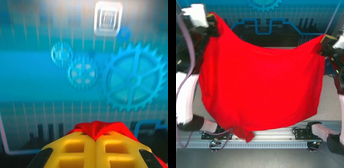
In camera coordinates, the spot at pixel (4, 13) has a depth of 429 millimetres.
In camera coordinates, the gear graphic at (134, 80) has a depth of 539 millimetres.
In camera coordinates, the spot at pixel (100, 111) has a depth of 580 millimetres.
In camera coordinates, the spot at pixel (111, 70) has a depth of 519 millimetres.
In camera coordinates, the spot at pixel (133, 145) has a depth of 65 millimetres.
